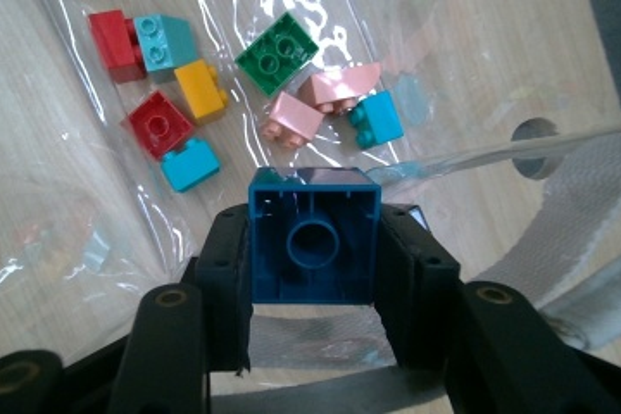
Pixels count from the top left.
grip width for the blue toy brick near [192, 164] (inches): 1.2
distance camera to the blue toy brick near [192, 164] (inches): 9.0
